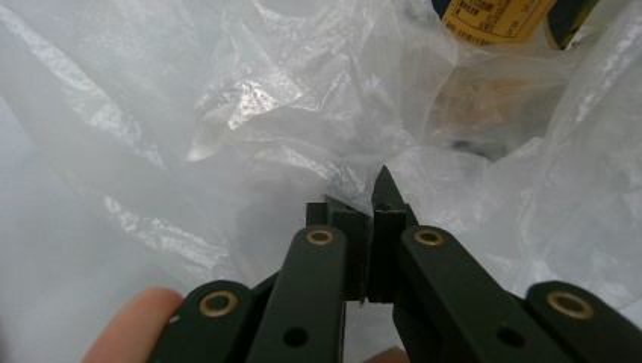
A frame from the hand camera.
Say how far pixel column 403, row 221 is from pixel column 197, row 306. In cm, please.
I'd say 5.0 cm.

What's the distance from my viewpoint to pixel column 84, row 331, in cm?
About 13.5 cm from the camera.

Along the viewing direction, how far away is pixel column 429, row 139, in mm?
Approximately 158 mm.

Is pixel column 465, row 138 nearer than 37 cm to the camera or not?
yes

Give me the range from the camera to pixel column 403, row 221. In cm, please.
Somewhere near 8.2 cm.

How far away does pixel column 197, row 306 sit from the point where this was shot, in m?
I'd estimate 0.057 m.

